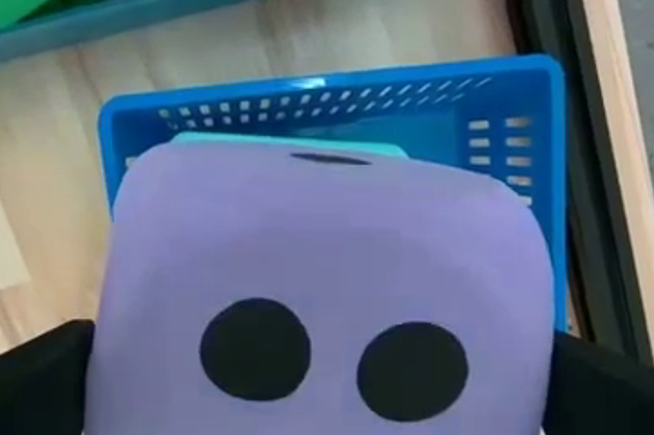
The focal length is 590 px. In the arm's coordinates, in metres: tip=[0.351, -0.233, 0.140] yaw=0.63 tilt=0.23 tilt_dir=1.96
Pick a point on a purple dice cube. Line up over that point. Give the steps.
Purple dice cube: at (312, 379)
Going straight down, the gripper lands at: (315, 347)
Gap right in the image ≈ -0.002 m
Gap up in the image ≈ 0.000 m
Image right, in the arm's axes = (cos(yaw), sin(yaw)) = (cos(0.63), sin(0.63)) = (0.808, 0.589)
Image up, in the arm's axes = (-sin(yaw), cos(yaw)) = (-0.589, 0.808)
Move = gap right × image right + gap up × image up = -0.002 × (0.808, 0.589) + 0.000 × (-0.589, 0.808) = (-0.002, -0.001) m
Target = tip + move = (0.351, -0.233) + (-0.002, -0.001) = (0.349, -0.234) m
Length of the move = √((-0.002)² + (-0.001)²) = 0.002 m
Lined up before moving (within 0.02 m)? 0.002 < 0.02, so yes
